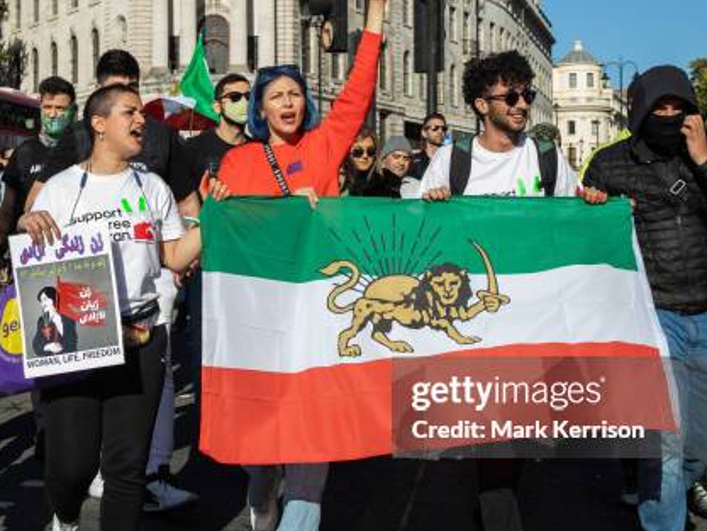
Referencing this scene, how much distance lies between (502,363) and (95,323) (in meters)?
1.52

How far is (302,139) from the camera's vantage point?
17.2 ft

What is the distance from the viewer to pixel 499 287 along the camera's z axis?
4860 mm

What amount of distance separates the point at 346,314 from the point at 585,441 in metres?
1.01

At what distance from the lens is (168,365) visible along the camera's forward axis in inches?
220

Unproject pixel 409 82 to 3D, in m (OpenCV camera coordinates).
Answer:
(3.27, -10.73, 74.76)

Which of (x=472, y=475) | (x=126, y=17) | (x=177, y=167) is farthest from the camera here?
(x=126, y=17)

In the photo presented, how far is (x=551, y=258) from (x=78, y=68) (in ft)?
215

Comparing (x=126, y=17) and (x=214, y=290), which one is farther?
(x=126, y=17)

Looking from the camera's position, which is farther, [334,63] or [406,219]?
[334,63]

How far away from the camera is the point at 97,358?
14.2 feet

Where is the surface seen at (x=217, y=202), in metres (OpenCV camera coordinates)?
(-0.53, -0.24, 4.92)

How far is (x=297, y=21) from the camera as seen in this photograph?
6208cm

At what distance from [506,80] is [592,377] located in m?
1.18

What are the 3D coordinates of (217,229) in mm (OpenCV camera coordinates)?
(-530, -139, 4939)

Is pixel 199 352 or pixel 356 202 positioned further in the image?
pixel 199 352

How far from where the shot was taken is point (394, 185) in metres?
8.54

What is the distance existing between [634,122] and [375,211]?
1.04m

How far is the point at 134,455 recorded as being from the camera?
445 cm

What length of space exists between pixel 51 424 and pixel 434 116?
20.8ft

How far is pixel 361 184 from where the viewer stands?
802cm

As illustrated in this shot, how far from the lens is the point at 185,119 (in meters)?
16.2

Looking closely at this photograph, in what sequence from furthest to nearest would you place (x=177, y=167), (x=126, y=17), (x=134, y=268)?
(x=126, y=17) → (x=177, y=167) → (x=134, y=268)
